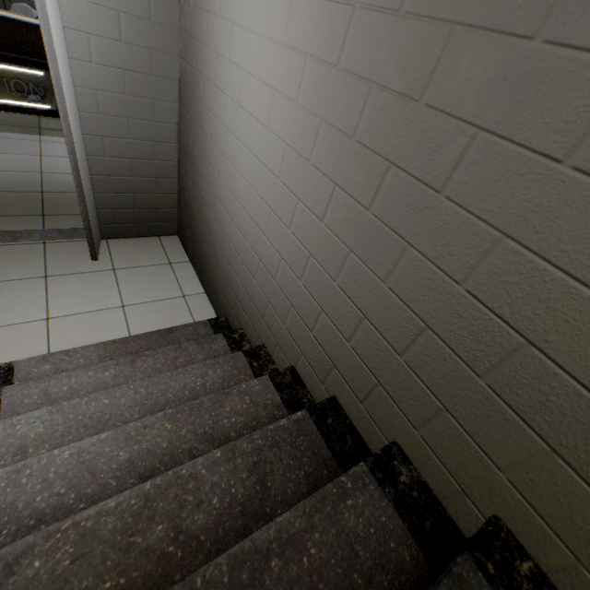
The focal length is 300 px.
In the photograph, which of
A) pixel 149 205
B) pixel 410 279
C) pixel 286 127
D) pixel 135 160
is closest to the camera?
pixel 410 279

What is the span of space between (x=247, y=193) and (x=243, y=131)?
0.33 m

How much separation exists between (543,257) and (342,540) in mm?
903

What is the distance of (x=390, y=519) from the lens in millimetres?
911

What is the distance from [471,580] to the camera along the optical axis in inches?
27.7

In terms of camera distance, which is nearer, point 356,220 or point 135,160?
point 356,220

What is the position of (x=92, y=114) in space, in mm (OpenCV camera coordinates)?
(-1601, -1426, 2334)

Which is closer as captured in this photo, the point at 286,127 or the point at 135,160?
the point at 286,127

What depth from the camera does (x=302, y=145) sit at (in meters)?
1.27

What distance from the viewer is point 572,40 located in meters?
0.56

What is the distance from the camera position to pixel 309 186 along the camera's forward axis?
4.21 ft

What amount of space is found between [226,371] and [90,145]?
2.26m

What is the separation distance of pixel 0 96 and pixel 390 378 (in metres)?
6.62

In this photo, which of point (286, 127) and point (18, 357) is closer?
point (286, 127)

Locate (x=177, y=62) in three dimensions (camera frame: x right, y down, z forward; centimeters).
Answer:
(-95, -187, 237)

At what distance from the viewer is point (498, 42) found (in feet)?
2.14

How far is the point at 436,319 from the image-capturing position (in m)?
0.89

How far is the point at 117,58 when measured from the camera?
2188 millimetres

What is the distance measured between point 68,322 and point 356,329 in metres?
2.25

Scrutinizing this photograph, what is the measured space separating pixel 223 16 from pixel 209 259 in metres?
1.60

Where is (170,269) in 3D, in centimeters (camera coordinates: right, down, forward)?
(-126, -26, 298)

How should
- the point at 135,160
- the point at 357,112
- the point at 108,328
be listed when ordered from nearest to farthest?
the point at 357,112 < the point at 108,328 < the point at 135,160

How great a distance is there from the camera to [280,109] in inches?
53.5
